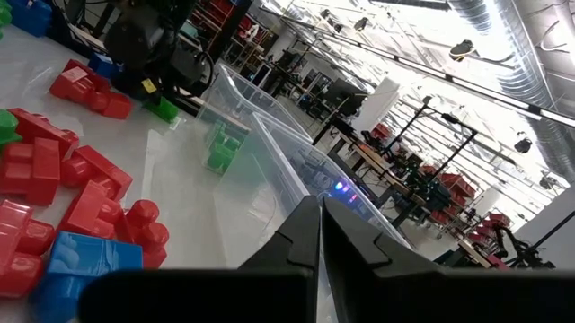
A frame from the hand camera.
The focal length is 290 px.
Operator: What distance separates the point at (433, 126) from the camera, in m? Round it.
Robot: 4.59 meters
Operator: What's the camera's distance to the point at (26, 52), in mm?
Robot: 474 millimeters
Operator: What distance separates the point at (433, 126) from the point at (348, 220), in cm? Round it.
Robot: 511 centimeters
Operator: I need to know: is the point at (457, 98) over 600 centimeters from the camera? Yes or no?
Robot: No
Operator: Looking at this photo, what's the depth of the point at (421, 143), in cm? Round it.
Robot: 463 centimeters
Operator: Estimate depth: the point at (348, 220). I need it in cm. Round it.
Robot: 8 centimeters
